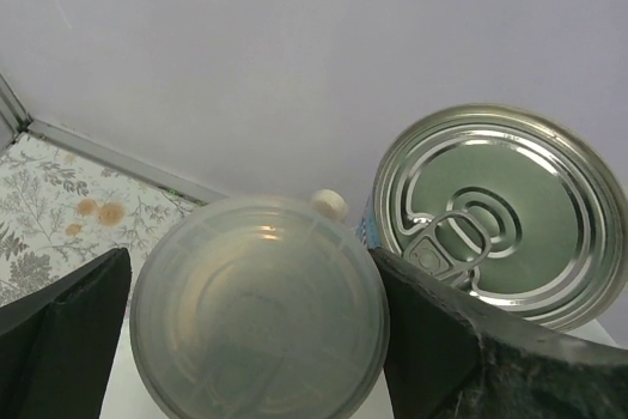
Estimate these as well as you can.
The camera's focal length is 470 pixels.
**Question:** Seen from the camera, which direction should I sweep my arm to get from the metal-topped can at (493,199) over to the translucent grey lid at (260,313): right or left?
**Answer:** left

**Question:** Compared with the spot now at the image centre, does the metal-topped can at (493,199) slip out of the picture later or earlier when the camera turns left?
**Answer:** earlier

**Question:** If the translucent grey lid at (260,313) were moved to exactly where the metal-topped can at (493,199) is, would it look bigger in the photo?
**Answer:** no

